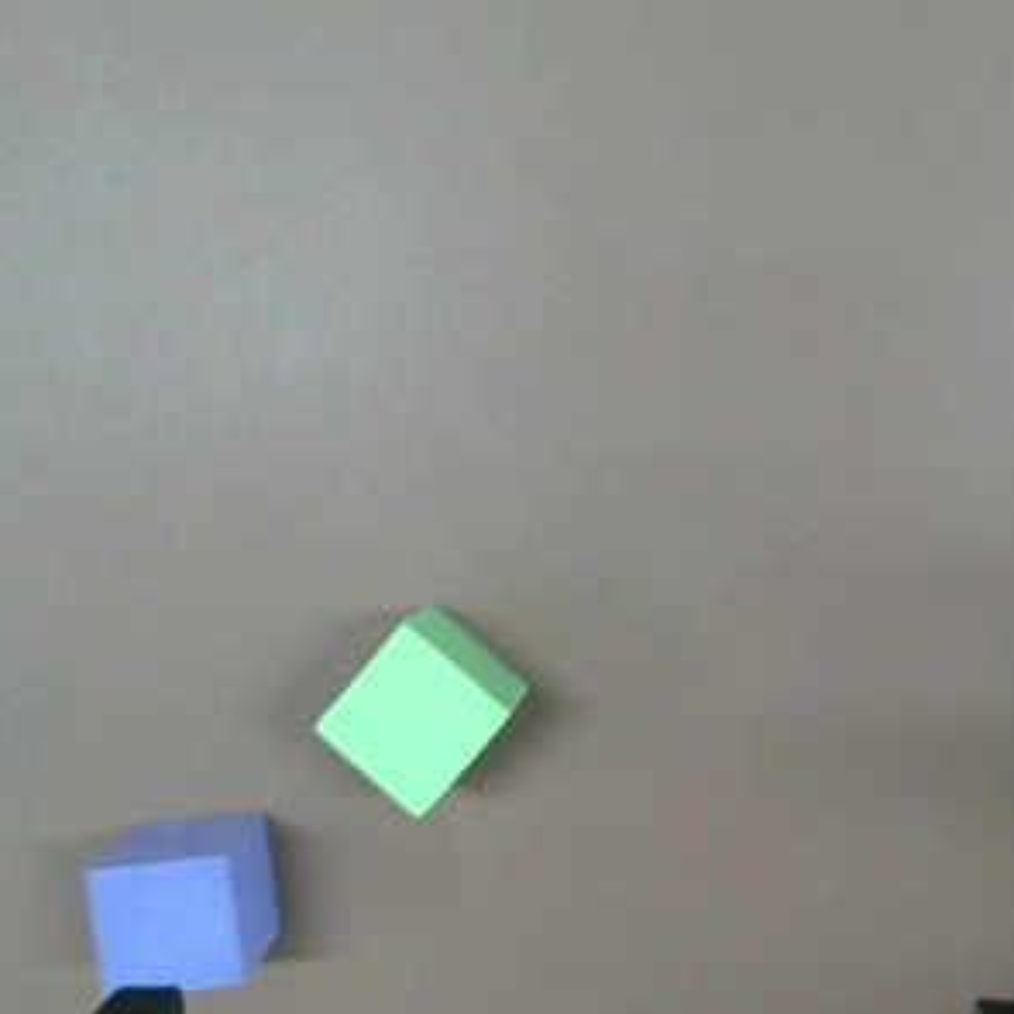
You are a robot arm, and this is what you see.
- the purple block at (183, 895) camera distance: 571mm.
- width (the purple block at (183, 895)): 79mm.
